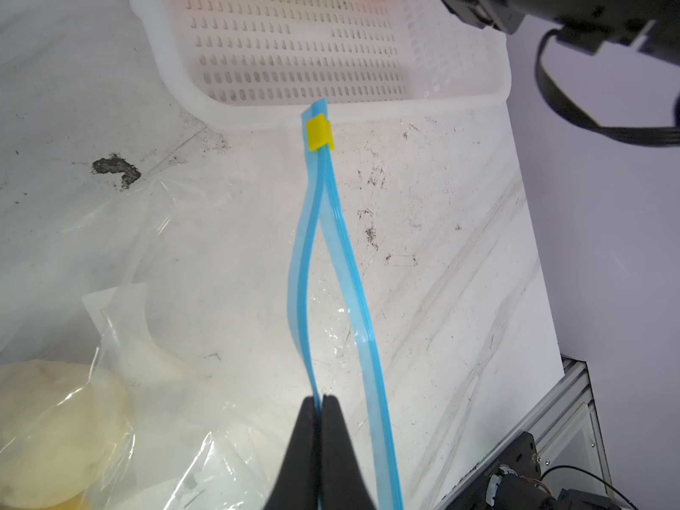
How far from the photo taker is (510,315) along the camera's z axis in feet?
1.57

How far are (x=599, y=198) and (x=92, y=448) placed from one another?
71.2cm

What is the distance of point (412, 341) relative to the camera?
369mm

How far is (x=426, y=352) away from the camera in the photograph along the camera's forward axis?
380mm

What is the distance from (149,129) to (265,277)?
0.510 feet

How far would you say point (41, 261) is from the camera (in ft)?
0.63

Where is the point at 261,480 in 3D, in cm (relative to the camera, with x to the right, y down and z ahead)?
(-7.3, 19.5, 26.3)

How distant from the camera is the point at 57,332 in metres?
0.20

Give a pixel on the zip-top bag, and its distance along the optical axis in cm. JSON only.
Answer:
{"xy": [168, 273], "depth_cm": 23.4}

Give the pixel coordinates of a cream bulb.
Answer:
[49, 428]

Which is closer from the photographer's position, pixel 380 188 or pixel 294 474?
pixel 294 474

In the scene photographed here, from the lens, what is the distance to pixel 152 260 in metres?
0.23

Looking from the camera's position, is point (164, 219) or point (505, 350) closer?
point (164, 219)

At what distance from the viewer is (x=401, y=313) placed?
1.192 feet

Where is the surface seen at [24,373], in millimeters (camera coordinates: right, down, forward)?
(-219, 77, 186)

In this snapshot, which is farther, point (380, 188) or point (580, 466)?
point (580, 466)

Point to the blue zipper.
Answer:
(331, 247)

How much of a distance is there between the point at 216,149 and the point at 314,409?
24.6cm

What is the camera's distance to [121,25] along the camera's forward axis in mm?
227

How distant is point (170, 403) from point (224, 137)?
0.22 meters
